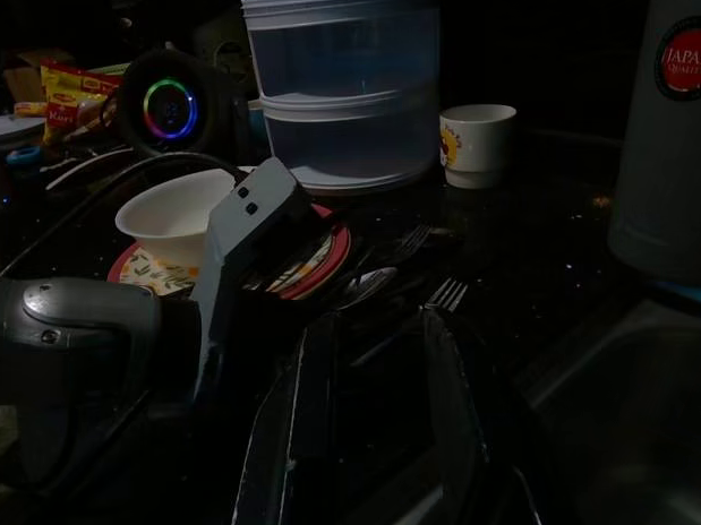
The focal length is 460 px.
Looking through the camera, pixel (73, 118) is about 87.0 centimetres away.
The straight-line distance between the white bowl at (178, 218) and pixel (322, 122) is 18.6 centimetres.
Out of the white bowl at (178, 218) and pixel (45, 337), the one further from the camera is the white bowl at (178, 218).
The distance between the lens and pixel (66, 345) is 19.3 centimetres.
Weighing pixel (322, 122) against pixel (427, 321) for camera distance, the nearer is pixel (427, 321).
Pixel (256, 500) is at a depth of 6.3 centimetres.
The distance between the camera and pixel (590, 328) comes out to 33.6 centimetres.
